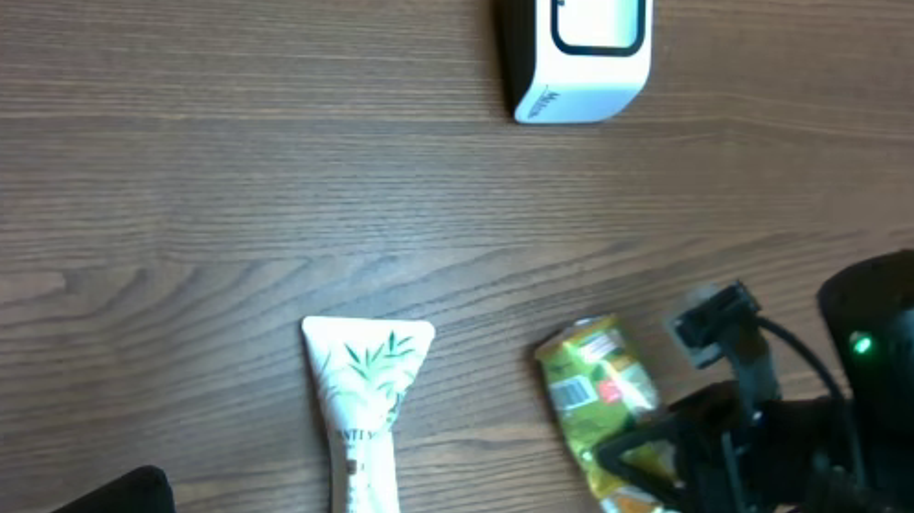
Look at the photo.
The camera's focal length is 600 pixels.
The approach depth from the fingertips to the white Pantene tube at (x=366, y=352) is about 24.1 cm.
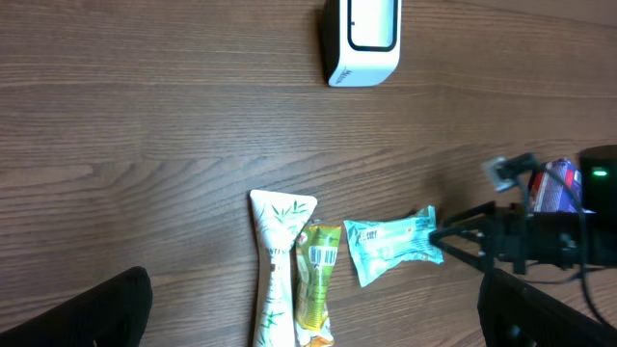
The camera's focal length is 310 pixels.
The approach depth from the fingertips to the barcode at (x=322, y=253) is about 19.8 cm.
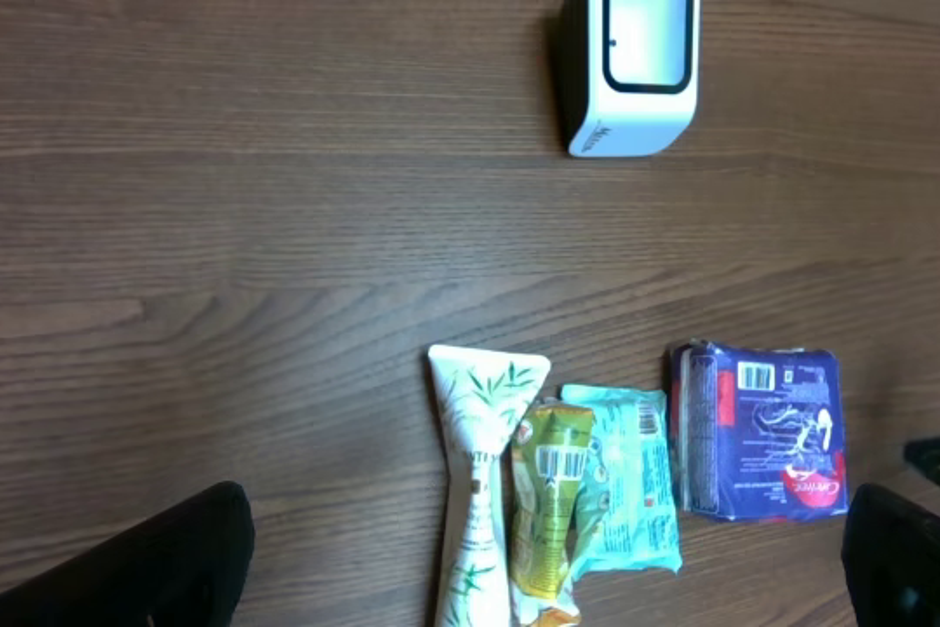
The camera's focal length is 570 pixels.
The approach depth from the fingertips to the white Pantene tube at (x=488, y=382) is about 23.8 cm.
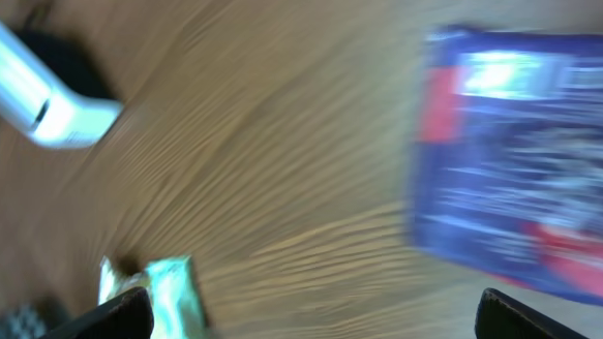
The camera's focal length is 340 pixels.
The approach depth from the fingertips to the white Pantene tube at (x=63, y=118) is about 27.4 cm.
